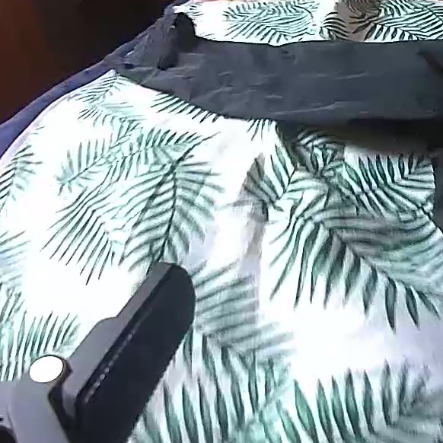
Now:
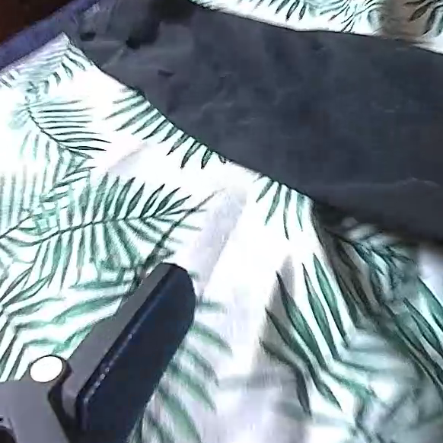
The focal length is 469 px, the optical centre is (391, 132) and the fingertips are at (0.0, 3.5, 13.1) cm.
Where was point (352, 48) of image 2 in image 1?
[309, 48]
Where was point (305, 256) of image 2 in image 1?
[272, 148]
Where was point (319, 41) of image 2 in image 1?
[288, 49]
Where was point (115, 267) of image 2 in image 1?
[158, 165]
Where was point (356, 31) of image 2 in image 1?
[313, 41]
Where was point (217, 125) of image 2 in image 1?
[221, 99]
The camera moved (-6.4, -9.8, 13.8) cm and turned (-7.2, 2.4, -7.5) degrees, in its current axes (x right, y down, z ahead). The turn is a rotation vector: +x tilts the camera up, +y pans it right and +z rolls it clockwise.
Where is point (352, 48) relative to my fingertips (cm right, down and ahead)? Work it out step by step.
Match in image 1: (309, 48)
Lens distortion: small
Corrected for the turn = (309, 48) rotated by (7.2, -2.4, 7.5) degrees = (302, -27)
Shift in y = -27 - 48 = -75 px
Pixels from centre = -27 - 132 = -159 px
Depth = (focal length * move down - pixels from centre * move ahead) / shift = (469 * (-9.8) - (-159) * 13.8) / (-75) = (-4596.2 - (-2194.2)) / (-75) = -2402 / (-75) = 32.0 cm
Right of the camera = (x - centre x) * depth / focal length = (352 - 391) * 32.0 / 469 = -2.7 cm
Down from the camera = (y - centre y) * depth / focal length = (48 - 132) * 32.0 / 469 = -5.7 cm
Offset = (right, down, depth) - fingertips = (-2.7, -5.7, 32.0) - (0.0, 3.5, 13.1) = (-2.7, -9.2, 18.9) cm
Would closing now pinch that exact spot? no
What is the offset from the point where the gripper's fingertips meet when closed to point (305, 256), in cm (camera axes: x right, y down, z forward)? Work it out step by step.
Match in image 1: (272, 148)
Lens distortion: small
Corrected for the turn = (272, 148) rotated by (7.2, -2.4, 7.5) degrees = (253, 72)
Shift in y = 72 - 256 = -184 px
Pixels from centre = 72 - 132 = -60 px
Depth = (focal length * move down - pixels from centre * move ahead) / shift = (469 * (-9.8) - (-60) * 13.8) / (-184) = (-4596.2 - (-828)) / (-184) = -3768.2 / (-184) = 20.5 cm
Right of the camera ≈ -3.9 cm
Down from the camera ≈ 5.6 cm
Offset = (right, down, depth) - fingertips = (-3.9, 5.6, 20.5) - (0.0, 3.5, 13.1) = (-3.9, 2.1, 7.4) cm
Would closing now pinch that exact spot? no
